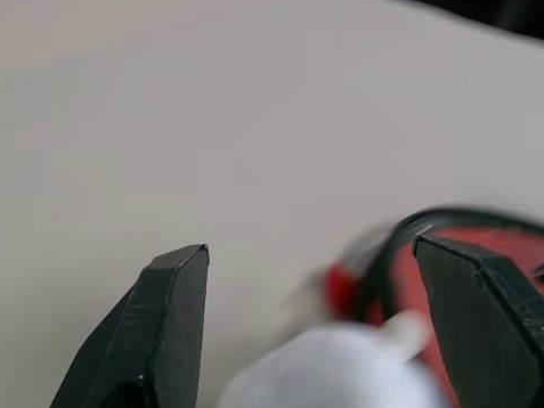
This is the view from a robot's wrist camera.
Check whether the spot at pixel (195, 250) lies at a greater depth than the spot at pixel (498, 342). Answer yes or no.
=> yes
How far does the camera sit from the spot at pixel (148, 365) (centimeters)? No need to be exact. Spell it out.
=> six centimetres
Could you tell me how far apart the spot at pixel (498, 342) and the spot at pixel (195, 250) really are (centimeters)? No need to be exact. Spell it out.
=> six centimetres
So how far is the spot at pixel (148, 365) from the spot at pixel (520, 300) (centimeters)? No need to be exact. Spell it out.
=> six centimetres
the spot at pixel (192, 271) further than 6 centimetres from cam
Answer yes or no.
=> yes
